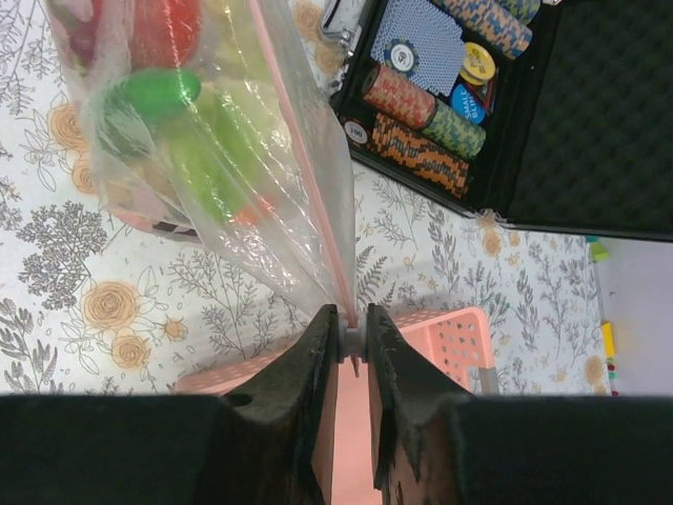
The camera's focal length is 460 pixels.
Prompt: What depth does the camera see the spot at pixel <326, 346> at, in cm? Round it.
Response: Estimated at 11 centimetres.

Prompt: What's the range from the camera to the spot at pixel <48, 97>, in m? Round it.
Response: I'd estimate 0.37 metres.

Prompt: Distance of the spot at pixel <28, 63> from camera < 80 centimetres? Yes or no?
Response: Yes

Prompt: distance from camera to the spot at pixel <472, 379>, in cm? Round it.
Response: 47 centimetres or so.

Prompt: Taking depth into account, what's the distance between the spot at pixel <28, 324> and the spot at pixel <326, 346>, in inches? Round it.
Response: Around 14 inches.

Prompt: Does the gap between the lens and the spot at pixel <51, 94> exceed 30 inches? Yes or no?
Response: No

